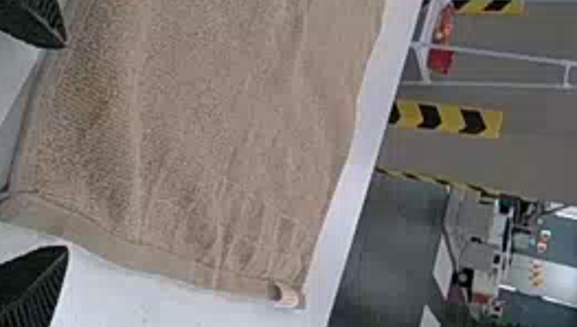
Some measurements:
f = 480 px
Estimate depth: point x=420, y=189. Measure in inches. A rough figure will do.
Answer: That's 192 in.
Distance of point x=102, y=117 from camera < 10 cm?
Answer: no
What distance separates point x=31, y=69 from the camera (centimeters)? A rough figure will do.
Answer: Point x=31, y=69 sits about 19 cm away.
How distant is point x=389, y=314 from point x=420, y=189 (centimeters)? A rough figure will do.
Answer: The distance is about 124 cm.
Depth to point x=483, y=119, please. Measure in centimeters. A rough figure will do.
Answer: 218 cm or so.
